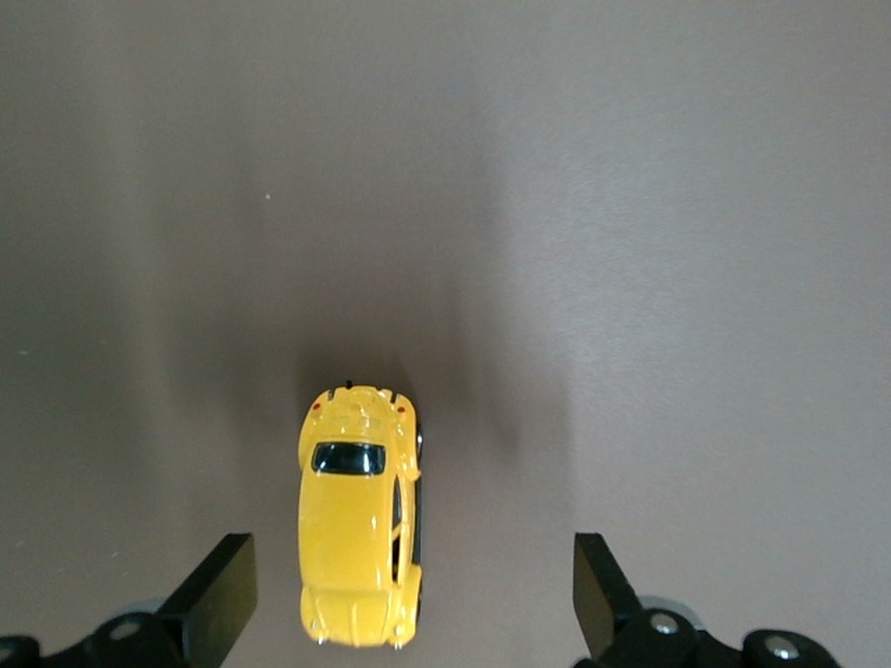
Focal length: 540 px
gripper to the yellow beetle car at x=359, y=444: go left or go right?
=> left
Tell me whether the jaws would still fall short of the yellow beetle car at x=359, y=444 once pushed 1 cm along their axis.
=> yep
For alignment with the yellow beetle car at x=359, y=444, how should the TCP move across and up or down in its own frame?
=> 2.2 cm to the left and 2.2 cm up
